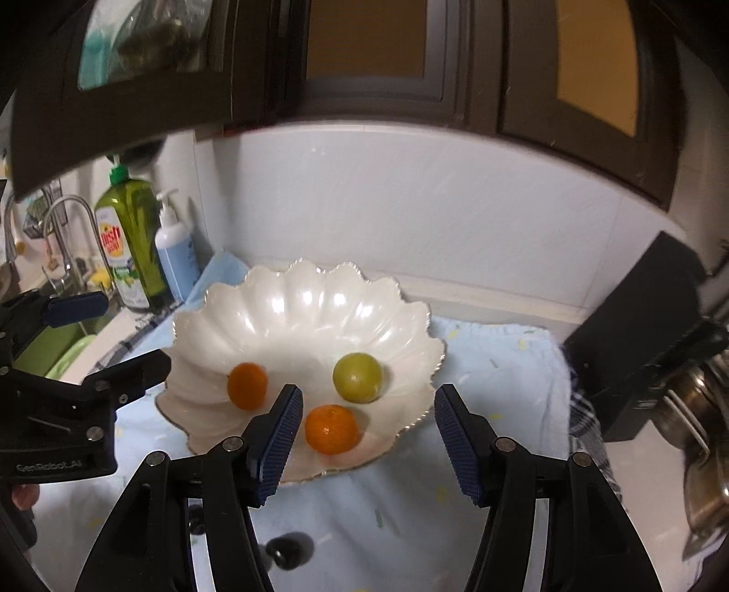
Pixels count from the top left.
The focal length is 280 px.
[request] How far away from the viewer does the white backsplash near (x=410, y=205) sit in inches? Format: JSON
[reply] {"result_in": 12.2}
[request] How far from the camera would you say the scalloped pearl-white bowl near (x=301, y=292) is in inches? Format: JSON
[reply] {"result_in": 14.2}
[request] From the camera, how far is the pale blue cloth near (x=497, y=364) in inches? Format: JSON
[reply] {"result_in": 12.1}
[request] From the camera's point of view, is pixel (x=588, y=294) more than 8 inches away? Format: JSON
[reply] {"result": true}
